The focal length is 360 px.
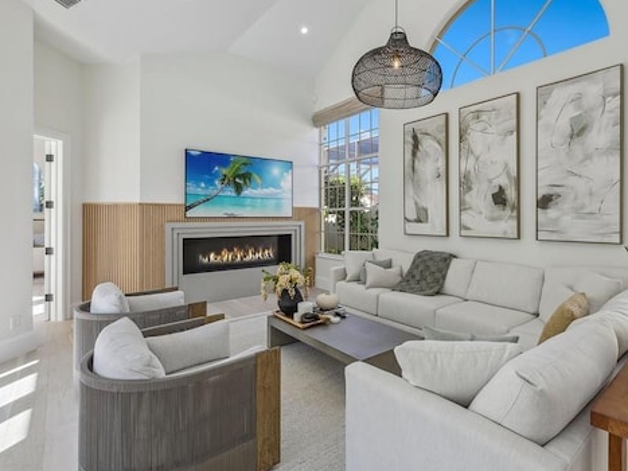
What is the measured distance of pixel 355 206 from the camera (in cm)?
611

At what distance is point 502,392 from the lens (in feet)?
3.68

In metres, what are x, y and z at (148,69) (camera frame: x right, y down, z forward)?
(-2.15, -2.22, 5.01)

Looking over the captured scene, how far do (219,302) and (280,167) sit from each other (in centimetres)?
240

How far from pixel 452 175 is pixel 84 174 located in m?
4.98

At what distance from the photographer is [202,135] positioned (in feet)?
18.0

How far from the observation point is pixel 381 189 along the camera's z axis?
5191mm

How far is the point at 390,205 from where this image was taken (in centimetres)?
505

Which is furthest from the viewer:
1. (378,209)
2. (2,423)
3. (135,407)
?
(378,209)

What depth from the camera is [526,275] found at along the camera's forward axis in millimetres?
3213

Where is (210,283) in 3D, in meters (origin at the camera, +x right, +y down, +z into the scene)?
(-1.52, 0.71, 5.69)

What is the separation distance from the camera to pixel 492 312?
3108 millimetres

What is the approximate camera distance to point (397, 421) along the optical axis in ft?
4.49

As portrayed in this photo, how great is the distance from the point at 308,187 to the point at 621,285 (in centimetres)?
500

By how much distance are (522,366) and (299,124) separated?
5937 millimetres

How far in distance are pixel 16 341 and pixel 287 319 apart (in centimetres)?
262

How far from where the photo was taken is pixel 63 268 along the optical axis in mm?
5010

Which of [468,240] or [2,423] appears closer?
[2,423]

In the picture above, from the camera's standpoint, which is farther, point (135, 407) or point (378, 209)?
point (378, 209)

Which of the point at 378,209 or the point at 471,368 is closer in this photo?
the point at 471,368

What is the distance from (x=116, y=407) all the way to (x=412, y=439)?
3.97ft

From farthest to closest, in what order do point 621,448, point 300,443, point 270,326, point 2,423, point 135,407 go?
point 270,326
point 2,423
point 300,443
point 135,407
point 621,448

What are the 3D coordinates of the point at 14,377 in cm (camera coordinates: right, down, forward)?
(-244, 117, 336)
